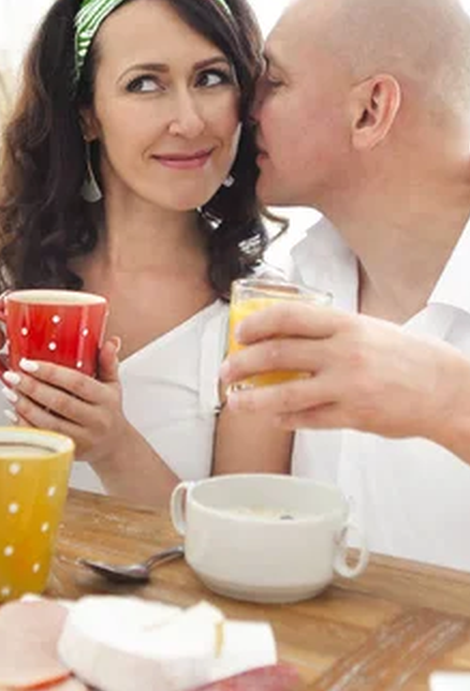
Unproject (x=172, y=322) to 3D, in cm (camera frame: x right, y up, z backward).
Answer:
(-10, 4, -191)

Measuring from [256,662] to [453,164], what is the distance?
1.00 m

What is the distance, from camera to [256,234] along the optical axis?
6.53 ft

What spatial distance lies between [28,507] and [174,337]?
34.0 inches

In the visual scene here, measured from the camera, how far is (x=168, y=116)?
5.78 ft

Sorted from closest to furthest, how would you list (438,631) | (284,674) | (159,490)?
1. (284,674)
2. (438,631)
3. (159,490)

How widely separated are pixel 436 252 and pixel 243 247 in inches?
14.8

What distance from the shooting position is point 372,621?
1035 mm

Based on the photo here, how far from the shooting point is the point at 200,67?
1.79 metres

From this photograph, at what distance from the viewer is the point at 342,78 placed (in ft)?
5.42

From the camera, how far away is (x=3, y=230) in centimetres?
197

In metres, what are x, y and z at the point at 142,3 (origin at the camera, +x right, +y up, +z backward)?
(-0.14, 0.52, -1.81)

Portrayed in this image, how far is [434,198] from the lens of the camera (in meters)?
1.71

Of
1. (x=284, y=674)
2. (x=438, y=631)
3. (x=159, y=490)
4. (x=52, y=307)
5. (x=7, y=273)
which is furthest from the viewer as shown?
(x=7, y=273)

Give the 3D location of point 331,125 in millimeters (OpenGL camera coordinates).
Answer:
(134, 304, -1673)

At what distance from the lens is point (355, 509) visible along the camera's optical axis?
5.37 ft

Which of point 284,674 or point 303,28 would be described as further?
point 303,28

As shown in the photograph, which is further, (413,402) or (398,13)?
(398,13)

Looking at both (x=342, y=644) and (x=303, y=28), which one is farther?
(x=303, y=28)

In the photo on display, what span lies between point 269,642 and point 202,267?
44.7 inches

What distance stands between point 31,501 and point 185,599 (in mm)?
158

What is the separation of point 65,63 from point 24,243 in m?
0.30

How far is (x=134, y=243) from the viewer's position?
197 centimetres
